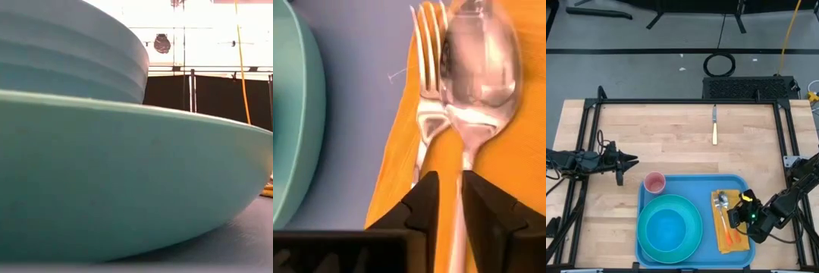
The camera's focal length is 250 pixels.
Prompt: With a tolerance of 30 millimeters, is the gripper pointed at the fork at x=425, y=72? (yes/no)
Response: no

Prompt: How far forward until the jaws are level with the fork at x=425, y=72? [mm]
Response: 47

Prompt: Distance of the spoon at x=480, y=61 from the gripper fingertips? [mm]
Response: 59

